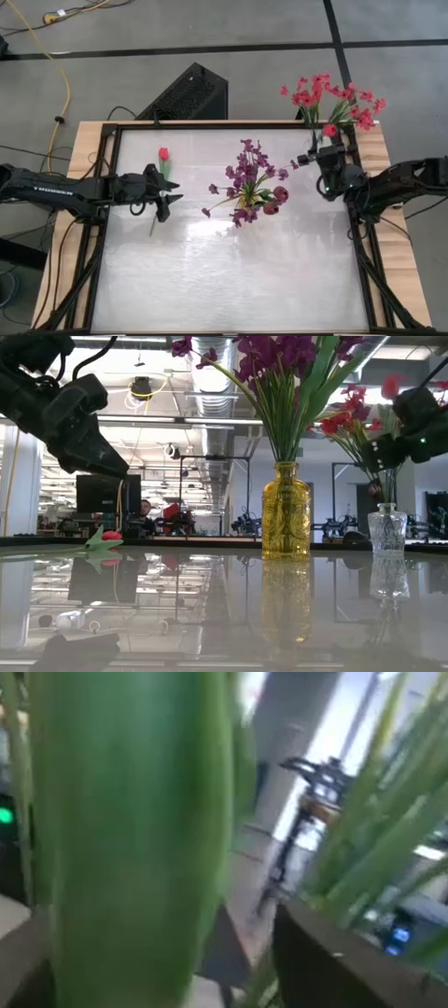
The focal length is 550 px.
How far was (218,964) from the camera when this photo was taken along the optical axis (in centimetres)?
285.5

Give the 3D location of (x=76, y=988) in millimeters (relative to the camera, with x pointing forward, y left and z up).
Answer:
(85, 23, -24)

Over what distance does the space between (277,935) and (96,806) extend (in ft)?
0.147

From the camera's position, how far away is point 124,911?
0.082m

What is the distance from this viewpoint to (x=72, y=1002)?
8.6 centimetres

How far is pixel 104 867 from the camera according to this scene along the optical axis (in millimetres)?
79

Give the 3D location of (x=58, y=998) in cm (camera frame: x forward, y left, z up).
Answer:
(8.1, 2.5, -2.4)

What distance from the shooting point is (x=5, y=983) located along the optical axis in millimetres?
66

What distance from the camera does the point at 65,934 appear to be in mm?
81

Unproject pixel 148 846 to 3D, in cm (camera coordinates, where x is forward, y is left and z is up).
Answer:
(7.9, 1.1, -0.1)

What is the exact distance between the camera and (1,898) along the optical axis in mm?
2496

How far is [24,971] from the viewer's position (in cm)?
7.0

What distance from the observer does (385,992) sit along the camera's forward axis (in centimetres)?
7.4
